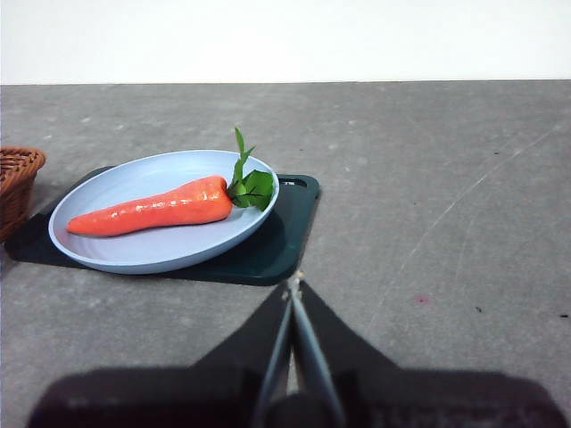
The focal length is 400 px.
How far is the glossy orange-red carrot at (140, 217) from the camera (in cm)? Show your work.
True size ≈ 12.7 cm
Endpoints: (81, 234), (227, 194)
Apparent size = √((227 - 81)² + (234 - 194)²) = 151 px
Distance = focal length · true size / apparent size = 400 · 12.7 / 151 = 33.6 cm
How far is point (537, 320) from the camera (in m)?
0.262
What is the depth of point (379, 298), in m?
0.288
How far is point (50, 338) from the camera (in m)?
0.277
